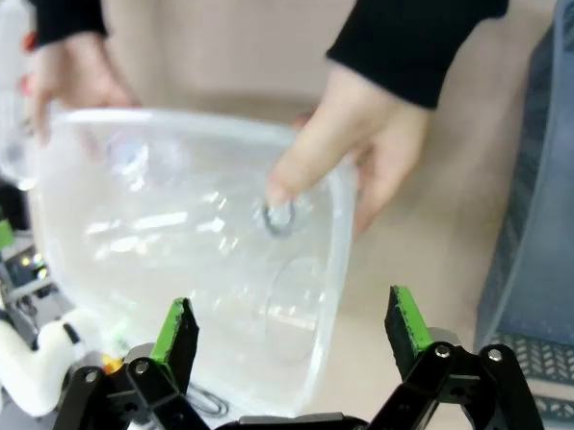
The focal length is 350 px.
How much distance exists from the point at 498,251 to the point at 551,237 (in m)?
0.063

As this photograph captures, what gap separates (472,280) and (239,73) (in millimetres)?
324

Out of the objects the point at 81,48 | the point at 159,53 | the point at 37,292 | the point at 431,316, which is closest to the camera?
the point at 81,48

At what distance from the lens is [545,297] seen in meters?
0.273

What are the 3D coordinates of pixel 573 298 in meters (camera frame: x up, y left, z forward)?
(-0.083, -0.287, 0.258)

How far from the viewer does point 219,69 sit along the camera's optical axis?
0.366 m

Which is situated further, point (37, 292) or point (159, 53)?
point (37, 292)

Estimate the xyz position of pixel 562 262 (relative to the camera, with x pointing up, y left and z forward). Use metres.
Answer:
(-0.044, -0.264, 0.258)

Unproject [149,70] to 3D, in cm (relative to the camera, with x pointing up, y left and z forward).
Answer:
(19.1, 18.0, 41.0)

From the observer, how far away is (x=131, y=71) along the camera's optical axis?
16.76 inches

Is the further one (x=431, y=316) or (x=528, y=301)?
(x=431, y=316)

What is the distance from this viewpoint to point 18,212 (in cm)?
139.9

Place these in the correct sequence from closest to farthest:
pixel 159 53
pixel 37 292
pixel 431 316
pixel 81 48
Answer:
1. pixel 81 48
2. pixel 431 316
3. pixel 159 53
4. pixel 37 292

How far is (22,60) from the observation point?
18.96 inches

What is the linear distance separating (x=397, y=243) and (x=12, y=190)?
1.755m

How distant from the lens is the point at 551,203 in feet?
0.833

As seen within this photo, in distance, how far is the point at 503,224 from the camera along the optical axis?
27.6 cm

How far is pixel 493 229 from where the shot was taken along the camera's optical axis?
0.288 m

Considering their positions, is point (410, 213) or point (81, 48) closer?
point (81, 48)

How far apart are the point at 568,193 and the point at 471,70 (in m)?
0.143

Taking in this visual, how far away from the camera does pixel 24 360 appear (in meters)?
0.545

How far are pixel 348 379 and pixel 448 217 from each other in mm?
240

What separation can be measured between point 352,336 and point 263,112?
271mm
